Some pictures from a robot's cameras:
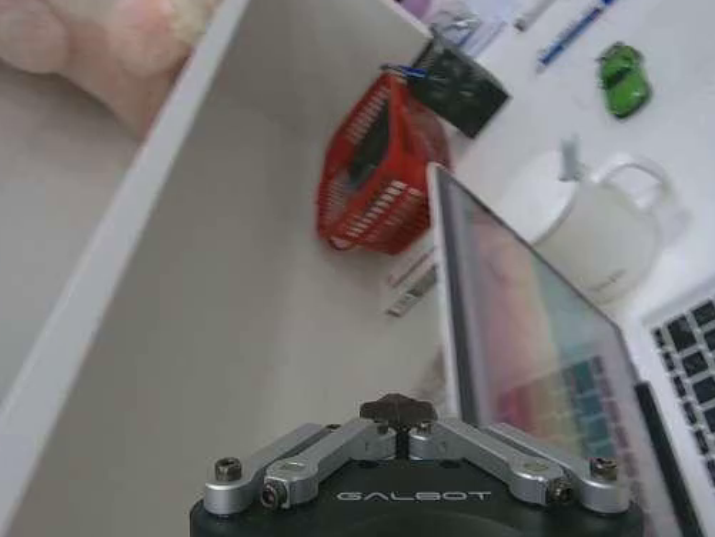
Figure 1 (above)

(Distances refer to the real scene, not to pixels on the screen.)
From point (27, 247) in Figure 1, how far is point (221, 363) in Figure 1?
27.0 centimeters
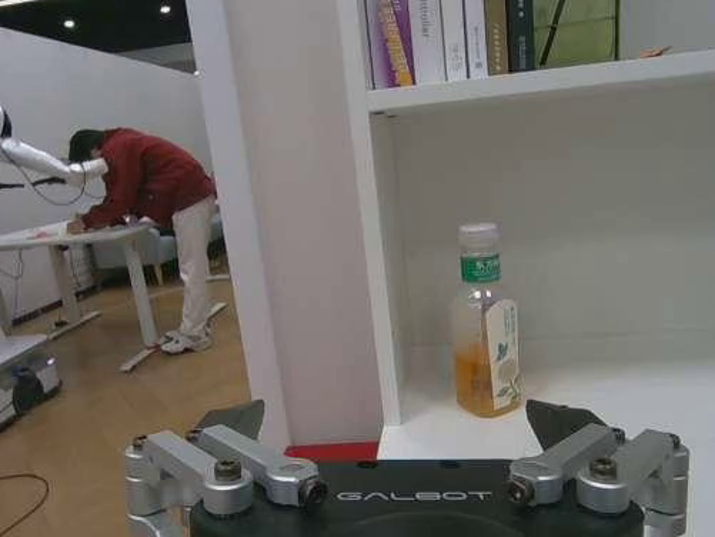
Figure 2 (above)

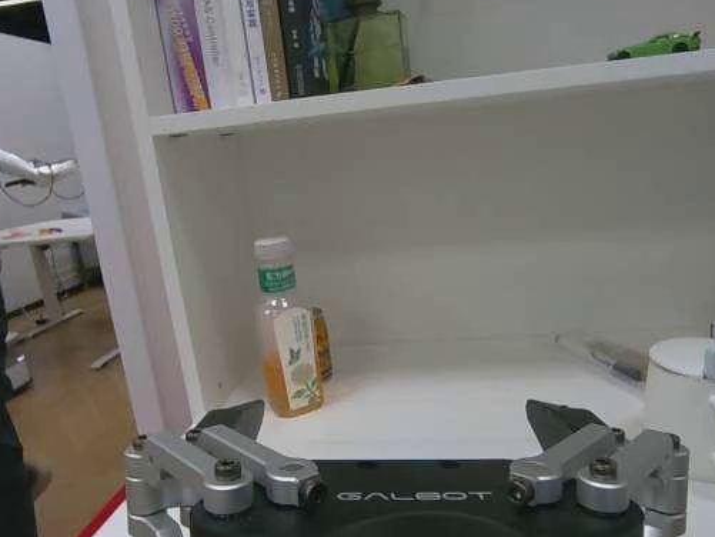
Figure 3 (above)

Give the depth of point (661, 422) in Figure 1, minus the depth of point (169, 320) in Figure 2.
-354.2 centimeters
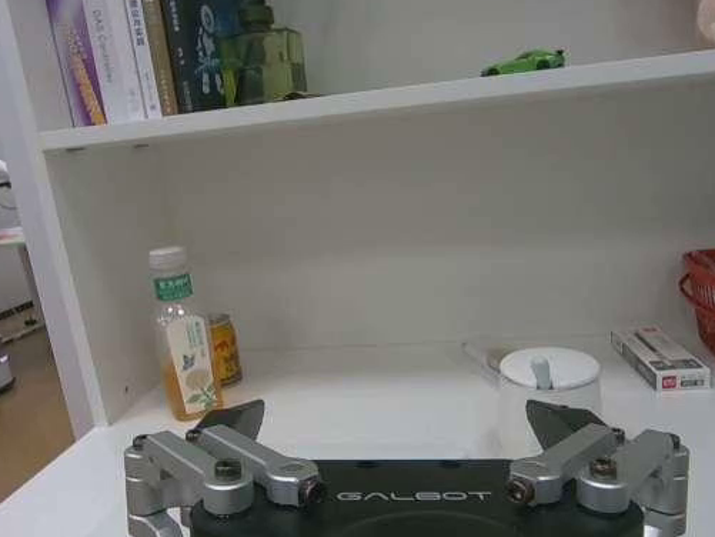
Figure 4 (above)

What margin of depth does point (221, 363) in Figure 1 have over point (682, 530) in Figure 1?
29.2 centimeters
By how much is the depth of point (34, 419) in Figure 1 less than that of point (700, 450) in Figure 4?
26.5 centimeters
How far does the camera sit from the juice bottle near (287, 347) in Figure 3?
62.4 centimeters
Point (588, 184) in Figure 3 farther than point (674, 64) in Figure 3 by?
25.5 centimeters
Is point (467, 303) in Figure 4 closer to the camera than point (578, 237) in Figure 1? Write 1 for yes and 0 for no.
0
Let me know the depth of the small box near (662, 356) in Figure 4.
63.9 centimeters
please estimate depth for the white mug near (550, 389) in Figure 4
44.8 centimeters
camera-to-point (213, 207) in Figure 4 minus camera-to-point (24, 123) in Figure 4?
24.2 centimeters
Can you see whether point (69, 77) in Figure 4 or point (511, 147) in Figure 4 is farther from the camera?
point (511, 147) in Figure 4
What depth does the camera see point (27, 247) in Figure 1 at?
63.6 centimeters
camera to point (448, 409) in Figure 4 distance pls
62.7 centimeters
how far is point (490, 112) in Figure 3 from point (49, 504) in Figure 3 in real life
192.6 centimeters
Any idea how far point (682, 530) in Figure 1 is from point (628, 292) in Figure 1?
16.1 centimeters
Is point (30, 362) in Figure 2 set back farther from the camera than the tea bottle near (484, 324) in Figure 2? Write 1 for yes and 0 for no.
1
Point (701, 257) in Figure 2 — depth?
73.8 centimeters
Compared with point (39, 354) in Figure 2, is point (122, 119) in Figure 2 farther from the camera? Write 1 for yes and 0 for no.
1
